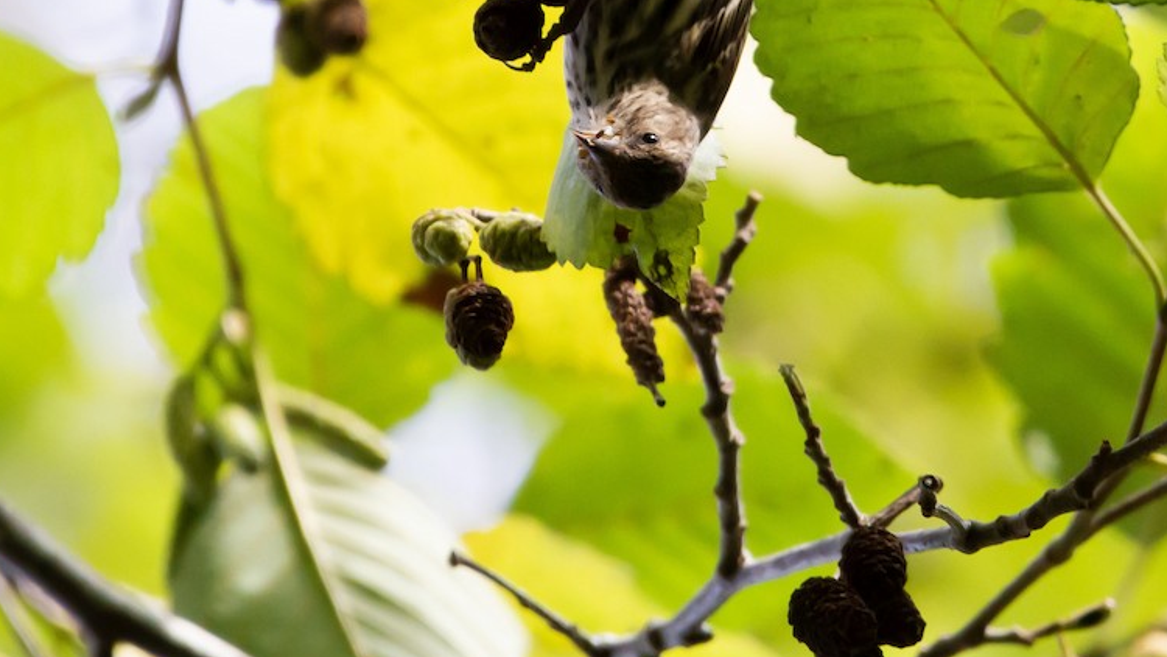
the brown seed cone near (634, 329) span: 26 millimetres
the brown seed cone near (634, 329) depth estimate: 500 millimetres
